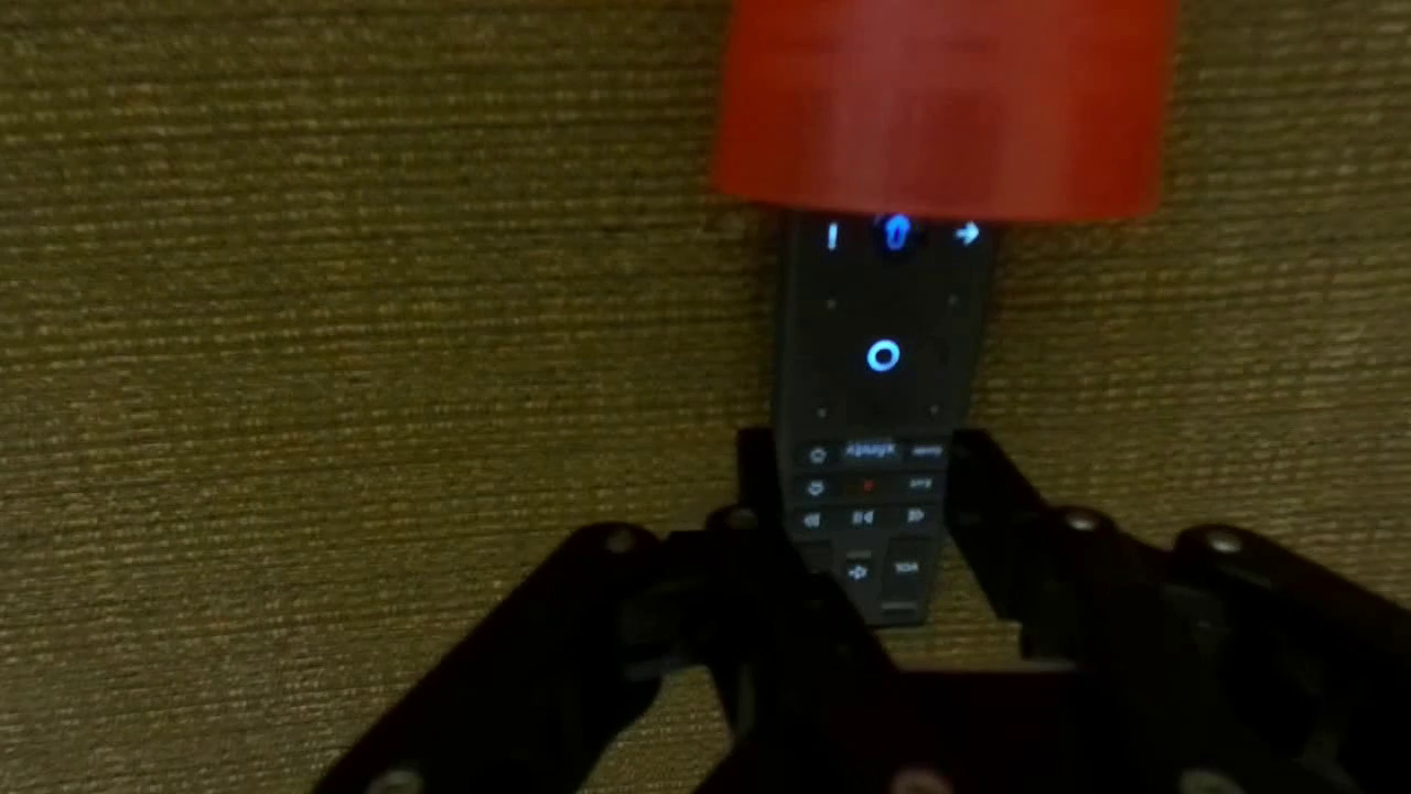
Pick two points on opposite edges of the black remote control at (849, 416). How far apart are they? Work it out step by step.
Real size ≈ 3.9 cm
Edges: (774, 409), (958, 428)
Apparent size = √((958 − 774)² + (428 − 409)²) = 185 px
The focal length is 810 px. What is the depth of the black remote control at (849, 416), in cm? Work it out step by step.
Depth = focal length × real size ÷ apparent size = 810 × 3.9 ÷ 185 = 17.1 cm
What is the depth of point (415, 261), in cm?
17.6
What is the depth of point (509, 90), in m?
0.16
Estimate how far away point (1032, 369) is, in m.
0.20
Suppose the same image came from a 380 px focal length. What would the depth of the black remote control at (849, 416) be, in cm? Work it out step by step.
Depth = focal length × real size ÷ apparent size = 380 × 3.9 ÷ 185 = 8.0 cm
